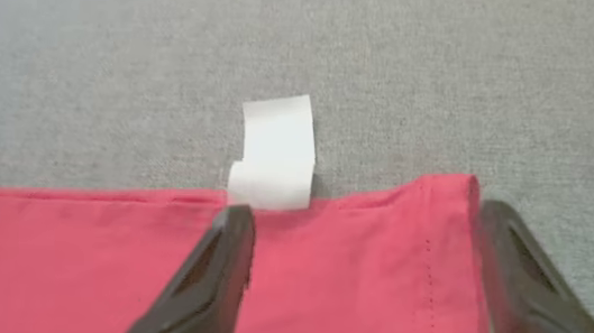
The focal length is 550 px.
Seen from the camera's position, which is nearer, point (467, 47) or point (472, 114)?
point (472, 114)

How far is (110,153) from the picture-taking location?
207 millimetres

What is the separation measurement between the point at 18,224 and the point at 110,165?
0.114ft

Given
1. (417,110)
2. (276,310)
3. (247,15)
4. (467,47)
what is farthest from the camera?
(247,15)

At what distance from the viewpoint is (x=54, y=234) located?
0.603 ft

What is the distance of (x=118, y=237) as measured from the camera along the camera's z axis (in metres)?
0.181

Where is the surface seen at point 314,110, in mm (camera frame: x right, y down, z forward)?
(7, -21, 210)

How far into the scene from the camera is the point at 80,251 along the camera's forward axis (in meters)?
0.179

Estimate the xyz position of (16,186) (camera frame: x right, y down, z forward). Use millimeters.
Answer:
(-97, 7, 202)

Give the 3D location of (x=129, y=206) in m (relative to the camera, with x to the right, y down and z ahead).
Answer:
(-0.054, 0.013, 0.187)

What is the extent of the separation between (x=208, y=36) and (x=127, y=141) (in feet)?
0.224

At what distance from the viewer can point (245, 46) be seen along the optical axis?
0.242 meters

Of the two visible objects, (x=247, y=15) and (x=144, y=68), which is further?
(x=247, y=15)

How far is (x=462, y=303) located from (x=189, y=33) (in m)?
0.172

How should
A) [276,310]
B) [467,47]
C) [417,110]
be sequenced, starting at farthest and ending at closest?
1. [467,47]
2. [417,110]
3. [276,310]

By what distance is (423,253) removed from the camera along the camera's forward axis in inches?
6.31

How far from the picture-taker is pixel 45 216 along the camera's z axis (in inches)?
7.43

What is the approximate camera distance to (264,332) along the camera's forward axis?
156 millimetres

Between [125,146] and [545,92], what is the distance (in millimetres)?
159

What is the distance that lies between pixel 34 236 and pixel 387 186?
115 mm

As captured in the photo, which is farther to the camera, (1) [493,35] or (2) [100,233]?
(1) [493,35]

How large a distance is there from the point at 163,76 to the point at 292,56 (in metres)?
0.053

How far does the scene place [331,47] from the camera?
9.30 inches
